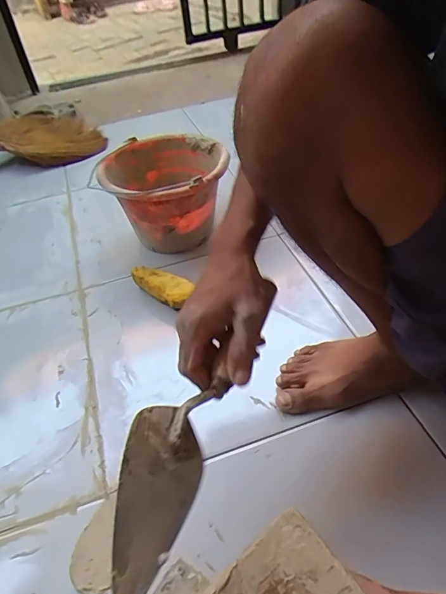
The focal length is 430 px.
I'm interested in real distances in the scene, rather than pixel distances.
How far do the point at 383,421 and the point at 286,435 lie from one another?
12.3 centimetres

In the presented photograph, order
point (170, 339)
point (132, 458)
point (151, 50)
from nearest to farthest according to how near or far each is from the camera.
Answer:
point (132, 458), point (170, 339), point (151, 50)

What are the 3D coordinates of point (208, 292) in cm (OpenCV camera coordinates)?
(-1.4, -0.4, 39.2)

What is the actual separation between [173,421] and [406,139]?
29.4cm

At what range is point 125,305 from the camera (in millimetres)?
756

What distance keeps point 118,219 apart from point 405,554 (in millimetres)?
813

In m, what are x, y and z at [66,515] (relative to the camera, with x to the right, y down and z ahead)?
(-0.182, 0.254, 0.502)

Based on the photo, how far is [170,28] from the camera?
2.398 meters

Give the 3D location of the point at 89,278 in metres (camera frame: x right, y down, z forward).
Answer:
(-0.245, -0.033, 0.791)

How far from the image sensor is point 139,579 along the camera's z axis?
1.012 feet

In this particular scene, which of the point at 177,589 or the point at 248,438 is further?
the point at 248,438

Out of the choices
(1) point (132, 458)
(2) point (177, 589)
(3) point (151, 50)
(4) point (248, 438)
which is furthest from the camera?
(3) point (151, 50)

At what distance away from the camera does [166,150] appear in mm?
858

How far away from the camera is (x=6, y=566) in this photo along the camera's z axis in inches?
18.37

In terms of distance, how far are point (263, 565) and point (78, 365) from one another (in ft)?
1.478

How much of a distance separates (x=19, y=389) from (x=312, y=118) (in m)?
0.571

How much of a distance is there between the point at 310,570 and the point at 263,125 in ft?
0.942

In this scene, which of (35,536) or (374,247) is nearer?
(374,247)

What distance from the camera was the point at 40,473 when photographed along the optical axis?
0.540 m

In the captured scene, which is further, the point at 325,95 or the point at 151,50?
the point at 151,50

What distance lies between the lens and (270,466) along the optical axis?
524mm

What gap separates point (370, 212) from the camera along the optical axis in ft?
1.036

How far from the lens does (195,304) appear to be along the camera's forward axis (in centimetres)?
38.9
